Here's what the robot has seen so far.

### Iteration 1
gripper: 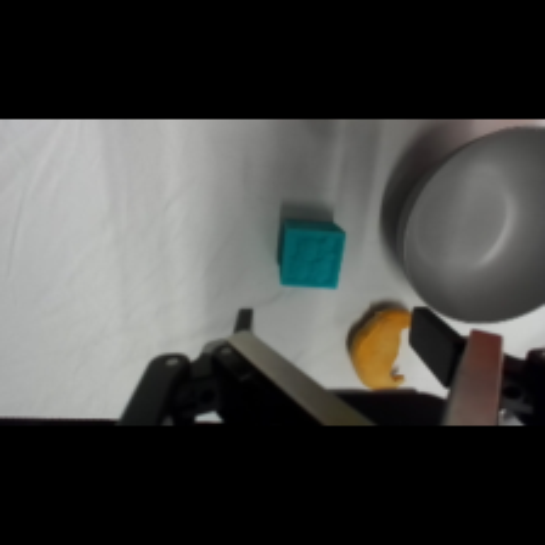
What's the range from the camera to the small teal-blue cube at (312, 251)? Close to 275 mm.
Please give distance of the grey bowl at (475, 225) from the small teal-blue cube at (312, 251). I'd say 192 mm.
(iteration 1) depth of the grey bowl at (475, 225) About 320 mm from the camera.
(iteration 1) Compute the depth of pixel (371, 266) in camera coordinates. Looks like 334 mm.

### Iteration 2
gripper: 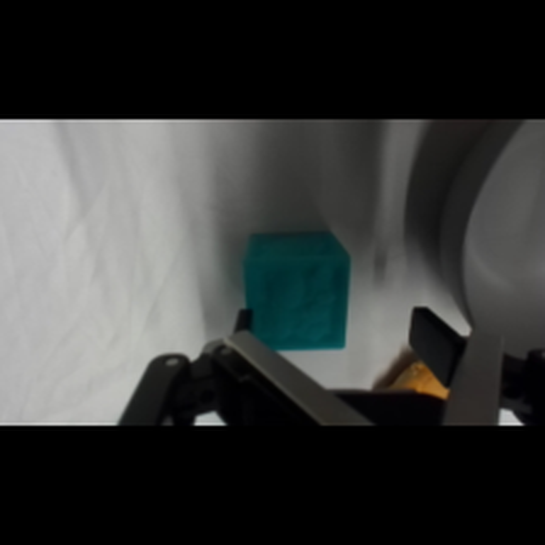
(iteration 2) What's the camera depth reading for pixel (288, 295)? Close to 158 mm.
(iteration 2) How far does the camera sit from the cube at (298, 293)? Estimated at 157 mm.

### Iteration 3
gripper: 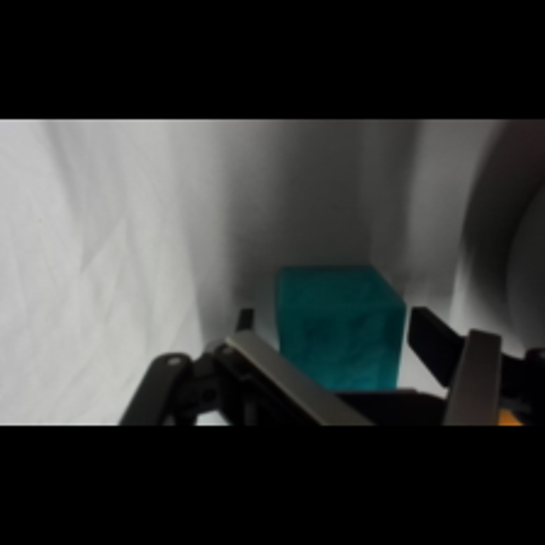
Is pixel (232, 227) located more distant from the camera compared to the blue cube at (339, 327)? Yes.
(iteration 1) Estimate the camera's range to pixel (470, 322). Estimated at 302 mm.

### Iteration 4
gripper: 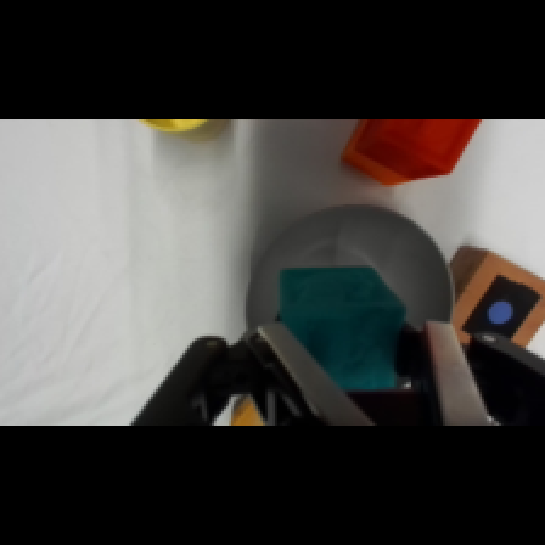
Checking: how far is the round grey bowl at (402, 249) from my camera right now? Looks like 280 mm.
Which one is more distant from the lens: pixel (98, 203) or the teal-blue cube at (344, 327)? That's pixel (98, 203).
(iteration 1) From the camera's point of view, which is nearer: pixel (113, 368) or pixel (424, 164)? I'd say pixel (424, 164).
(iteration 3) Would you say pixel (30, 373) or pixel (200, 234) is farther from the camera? Pixel (30, 373) is further.
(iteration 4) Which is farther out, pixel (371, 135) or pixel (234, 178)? The more distant is pixel (234, 178).
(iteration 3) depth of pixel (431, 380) 195 mm or so.
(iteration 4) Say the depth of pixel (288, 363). I'd estimate 90 mm.
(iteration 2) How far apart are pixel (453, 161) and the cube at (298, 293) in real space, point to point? Roughly 128 mm.
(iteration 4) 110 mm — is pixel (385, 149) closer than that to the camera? No.
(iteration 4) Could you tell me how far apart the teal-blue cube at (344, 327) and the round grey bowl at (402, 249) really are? I get 190 mm.
